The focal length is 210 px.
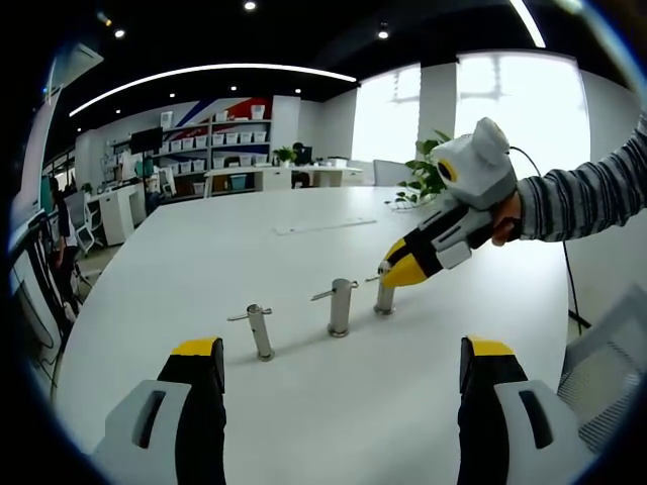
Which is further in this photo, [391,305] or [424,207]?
[424,207]

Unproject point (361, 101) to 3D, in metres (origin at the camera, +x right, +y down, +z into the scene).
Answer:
(0.526, -3.163, 3.838)

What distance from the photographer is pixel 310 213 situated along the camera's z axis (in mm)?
669

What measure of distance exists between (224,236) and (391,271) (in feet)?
1.32

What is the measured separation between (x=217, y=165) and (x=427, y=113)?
433.7 cm

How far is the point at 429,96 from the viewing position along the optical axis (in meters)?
2.30

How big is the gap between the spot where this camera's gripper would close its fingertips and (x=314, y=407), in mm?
81

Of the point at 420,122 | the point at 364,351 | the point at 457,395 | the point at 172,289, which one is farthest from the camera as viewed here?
the point at 420,122

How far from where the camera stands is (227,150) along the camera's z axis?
4094 millimetres

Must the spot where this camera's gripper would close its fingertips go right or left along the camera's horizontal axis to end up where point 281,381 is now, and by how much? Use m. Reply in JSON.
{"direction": "left", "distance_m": 0.054}

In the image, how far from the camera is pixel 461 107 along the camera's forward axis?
2002 mm

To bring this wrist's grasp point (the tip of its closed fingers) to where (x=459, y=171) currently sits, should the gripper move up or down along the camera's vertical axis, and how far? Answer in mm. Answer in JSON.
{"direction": "up", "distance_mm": 127}

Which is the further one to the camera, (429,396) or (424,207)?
(424,207)

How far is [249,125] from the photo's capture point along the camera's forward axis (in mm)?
4216

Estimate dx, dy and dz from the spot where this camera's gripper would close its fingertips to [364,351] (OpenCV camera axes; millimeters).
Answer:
(25, 50, 88)

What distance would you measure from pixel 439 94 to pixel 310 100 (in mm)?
3958

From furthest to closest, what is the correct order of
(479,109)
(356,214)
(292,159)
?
1. (292,159)
2. (479,109)
3. (356,214)

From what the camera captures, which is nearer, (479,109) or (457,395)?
(457,395)

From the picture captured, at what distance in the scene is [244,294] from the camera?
27.3cm

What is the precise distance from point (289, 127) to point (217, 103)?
80.55 inches

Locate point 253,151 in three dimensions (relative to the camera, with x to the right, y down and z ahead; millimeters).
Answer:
(-1968, -2263, 4385)

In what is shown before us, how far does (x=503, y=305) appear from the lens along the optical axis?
0.880ft

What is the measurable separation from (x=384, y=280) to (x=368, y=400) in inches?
4.82

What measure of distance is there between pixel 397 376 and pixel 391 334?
0.06m

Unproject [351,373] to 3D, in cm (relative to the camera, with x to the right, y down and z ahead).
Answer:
(1.3, 11.9, 17.7)

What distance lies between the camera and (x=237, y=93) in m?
3.88

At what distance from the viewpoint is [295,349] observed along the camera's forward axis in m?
0.20
